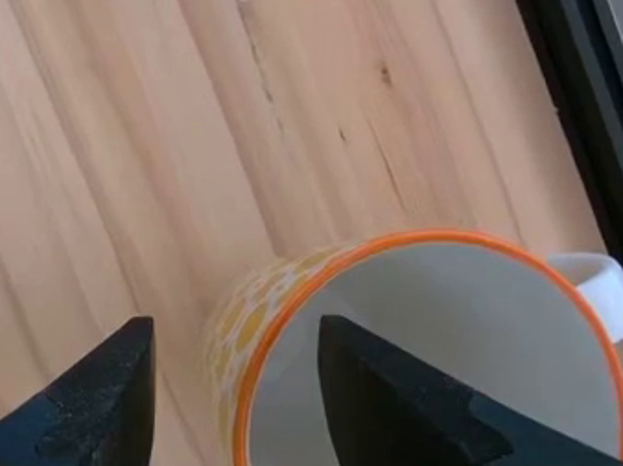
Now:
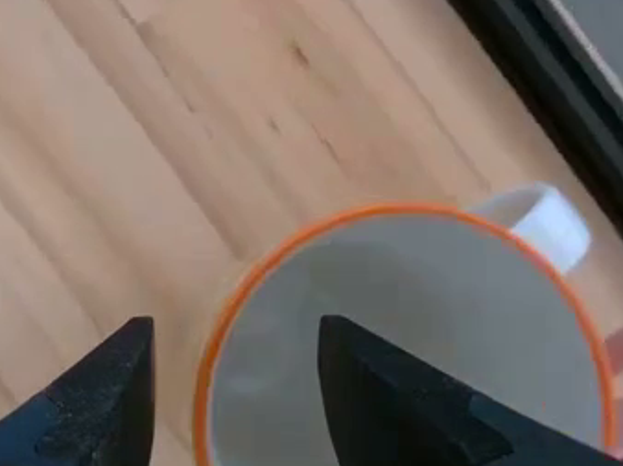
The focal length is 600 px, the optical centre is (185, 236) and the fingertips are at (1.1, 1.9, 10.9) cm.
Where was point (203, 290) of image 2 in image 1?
[234, 277]
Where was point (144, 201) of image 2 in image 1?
[203, 177]
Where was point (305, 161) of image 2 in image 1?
[362, 175]
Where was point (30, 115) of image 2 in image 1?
[117, 64]
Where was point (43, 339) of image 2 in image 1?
[77, 296]
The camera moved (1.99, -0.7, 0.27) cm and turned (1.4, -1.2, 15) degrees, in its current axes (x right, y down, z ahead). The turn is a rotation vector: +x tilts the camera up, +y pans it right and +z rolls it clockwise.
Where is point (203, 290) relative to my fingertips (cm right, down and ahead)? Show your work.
In image 1: (234, 277)
Lens distortion: small
Corrected for the turn = (234, 277) rotated by (-1.4, 1.2, -15) degrees = (258, 276)
Shift in x = 258 - 203 = 55 px
Pixels from centre = 258 - 185 = 73 px
Depth = (focal length * move right - pixels from centre * move ahead) / shift = (600 * 1.99 - 73 * 0.27) / 55 = (1194 - 19.71) / 55 = 1174.29 / 55 = 21.4 cm
Right of the camera = (x - centre x) * depth / focal length = (203 - 185) * 21.4 / 600 = 0.6 cm
Down from the camera = (y - centre y) * depth / focal length = (290 - 236) * 21.4 / 600 = 1.9 cm
From the fingertips = (right, down, depth) - fingertips = (0.6, 1.9, 21.4) - (1.1, 1.9, 10.9) = (-0.5, 0.0, 10.5) cm
Would the fingertips close on that exact spot? no
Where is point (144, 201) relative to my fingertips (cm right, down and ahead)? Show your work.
In image 1: (203, 177)
Lens distortion: small
Corrected for the turn = (203, 177) rotated by (-1.4, 1.2, -15) degrees = (201, 187)
Shift in x = 201 - 144 = 57 px
Pixels from centre = 201 - 185 = 16 px
Depth = (focal length * move right - pixels from centre * move ahead) / shift = (600 * 1.99 - 16 * 0.27) / 57 = (1194 - 4.32) / 57 = 1189.68 / 57 = 20.9 cm
Right of the camera = (x - centre x) * depth / focal length = (144 - 185) * 20.9 / 600 = -1.4 cm
Down from the camera = (y - centre y) * depth / focal length = (201 - 236) * 20.9 / 600 = -1.2 cm
From the fingertips = (right, down, depth) - fingertips = (-1.4, -1.2, 20.9) - (1.1, 1.9, 10.9) = (-2.5, -3.1, 10.0) cm
Would the fingertips close on that exact spot? no
